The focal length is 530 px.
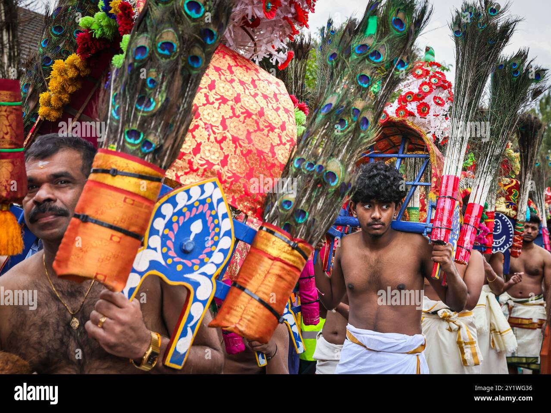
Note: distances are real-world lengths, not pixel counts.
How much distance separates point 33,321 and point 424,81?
15.9 feet

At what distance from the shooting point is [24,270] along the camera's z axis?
2368 mm

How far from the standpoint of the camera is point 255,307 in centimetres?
201

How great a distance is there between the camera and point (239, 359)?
3921 mm

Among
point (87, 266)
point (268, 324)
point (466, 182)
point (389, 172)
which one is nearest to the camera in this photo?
point (87, 266)

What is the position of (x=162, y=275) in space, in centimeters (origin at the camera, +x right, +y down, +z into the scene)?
(-42, 26, 198)

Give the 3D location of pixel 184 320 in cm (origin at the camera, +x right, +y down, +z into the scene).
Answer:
(-35, 44, 201)

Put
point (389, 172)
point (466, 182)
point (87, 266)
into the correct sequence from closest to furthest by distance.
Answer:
1. point (87, 266)
2. point (389, 172)
3. point (466, 182)

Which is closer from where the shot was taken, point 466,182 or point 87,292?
point 87,292

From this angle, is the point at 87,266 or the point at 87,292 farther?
the point at 87,292

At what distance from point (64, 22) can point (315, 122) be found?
1820 mm

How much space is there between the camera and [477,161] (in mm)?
4268

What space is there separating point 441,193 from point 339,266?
122 cm

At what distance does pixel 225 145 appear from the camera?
243 centimetres

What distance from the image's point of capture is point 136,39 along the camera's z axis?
1804 mm

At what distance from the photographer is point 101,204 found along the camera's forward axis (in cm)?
172

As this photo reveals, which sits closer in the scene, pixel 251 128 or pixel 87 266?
pixel 87 266

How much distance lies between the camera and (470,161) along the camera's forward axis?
16.1 ft

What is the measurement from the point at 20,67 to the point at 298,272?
52.9 inches

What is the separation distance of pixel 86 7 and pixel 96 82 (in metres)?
0.52

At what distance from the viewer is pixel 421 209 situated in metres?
5.60

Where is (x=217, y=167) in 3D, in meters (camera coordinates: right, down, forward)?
(-0.26, -0.17, 2.37)

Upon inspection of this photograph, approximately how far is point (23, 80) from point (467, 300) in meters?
3.76
